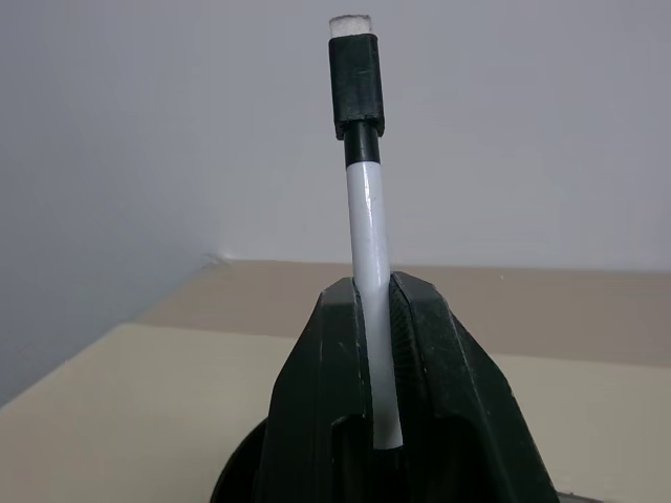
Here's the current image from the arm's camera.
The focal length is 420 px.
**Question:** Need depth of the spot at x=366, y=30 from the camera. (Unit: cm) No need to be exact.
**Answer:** roughly 11 centimetres

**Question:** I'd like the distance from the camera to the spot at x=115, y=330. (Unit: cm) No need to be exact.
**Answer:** roughly 43 centimetres

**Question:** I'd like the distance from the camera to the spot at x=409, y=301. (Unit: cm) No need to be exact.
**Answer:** roughly 7 centimetres

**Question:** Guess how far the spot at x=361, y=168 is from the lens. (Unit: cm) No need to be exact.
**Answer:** roughly 10 centimetres

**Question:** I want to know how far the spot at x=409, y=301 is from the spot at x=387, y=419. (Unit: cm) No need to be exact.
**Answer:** roughly 3 centimetres

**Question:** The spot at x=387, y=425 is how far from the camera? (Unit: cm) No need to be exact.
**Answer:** roughly 8 centimetres

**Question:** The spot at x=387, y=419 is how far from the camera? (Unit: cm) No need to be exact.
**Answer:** roughly 8 centimetres

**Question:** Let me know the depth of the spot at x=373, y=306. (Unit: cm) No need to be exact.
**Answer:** roughly 9 centimetres

